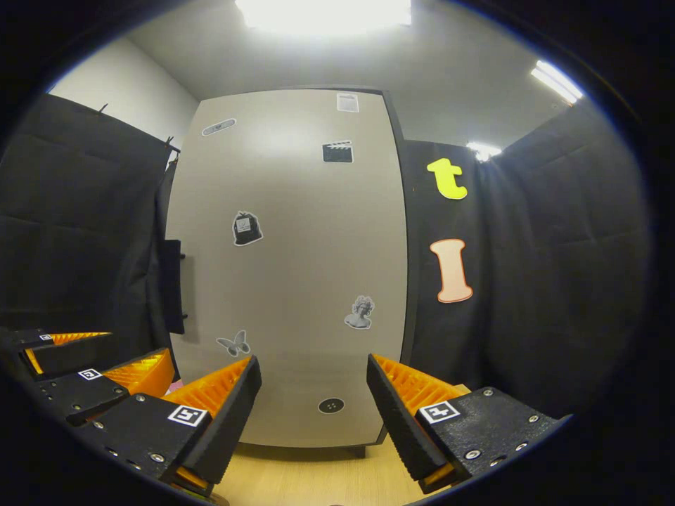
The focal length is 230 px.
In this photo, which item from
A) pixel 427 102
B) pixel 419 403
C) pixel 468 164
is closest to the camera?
pixel 419 403

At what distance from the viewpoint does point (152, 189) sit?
90.8 cm

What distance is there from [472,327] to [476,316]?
0.049 metres

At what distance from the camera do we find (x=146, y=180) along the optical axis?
0.862m

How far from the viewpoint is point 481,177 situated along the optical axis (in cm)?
79.5

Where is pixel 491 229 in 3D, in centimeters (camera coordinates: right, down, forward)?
(61.2, -10.7, 72.9)

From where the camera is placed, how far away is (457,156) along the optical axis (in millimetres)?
852

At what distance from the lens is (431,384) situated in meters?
0.092

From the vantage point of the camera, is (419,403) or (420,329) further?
(420,329)

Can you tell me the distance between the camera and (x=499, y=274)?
0.658m

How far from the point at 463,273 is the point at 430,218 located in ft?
0.948

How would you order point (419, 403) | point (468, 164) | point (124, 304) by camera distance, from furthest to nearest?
point (468, 164)
point (124, 304)
point (419, 403)

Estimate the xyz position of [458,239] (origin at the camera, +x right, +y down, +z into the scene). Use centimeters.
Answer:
(50.1, -6.2, 82.8)

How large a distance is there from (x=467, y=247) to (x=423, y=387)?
87.2cm

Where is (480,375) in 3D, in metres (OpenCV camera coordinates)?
(0.593, 0.537, 0.628)

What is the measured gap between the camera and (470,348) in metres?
0.720

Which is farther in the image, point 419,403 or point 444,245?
point 444,245

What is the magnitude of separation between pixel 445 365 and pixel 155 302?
1.293 m

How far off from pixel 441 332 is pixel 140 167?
70.81 inches

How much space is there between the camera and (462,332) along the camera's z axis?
749 millimetres

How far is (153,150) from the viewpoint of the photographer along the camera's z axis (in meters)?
0.907

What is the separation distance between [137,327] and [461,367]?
1.391 metres
